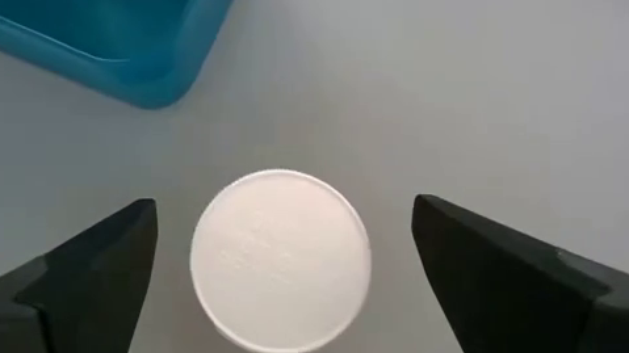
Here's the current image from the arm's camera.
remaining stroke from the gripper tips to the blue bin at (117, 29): 101 millimeters
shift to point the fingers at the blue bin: Left: 72 millimeters and up: 38 millimeters
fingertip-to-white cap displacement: Left: 4 millimeters, down: 6 millimeters and back: 2 millimeters
